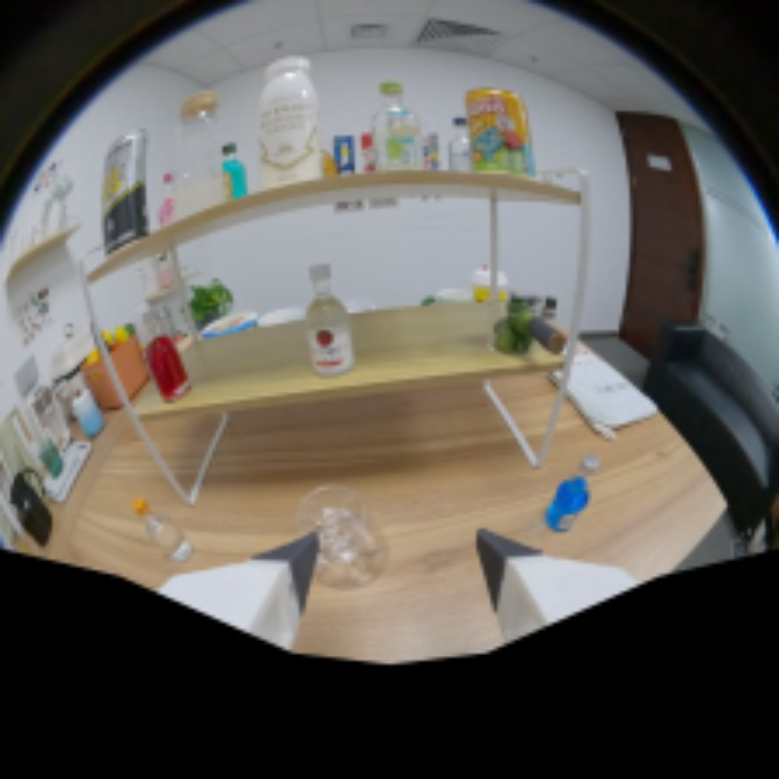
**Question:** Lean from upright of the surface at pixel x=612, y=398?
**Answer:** about 88°

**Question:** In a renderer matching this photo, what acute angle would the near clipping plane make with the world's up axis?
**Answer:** about 34°

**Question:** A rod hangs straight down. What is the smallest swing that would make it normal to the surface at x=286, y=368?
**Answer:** about 1°

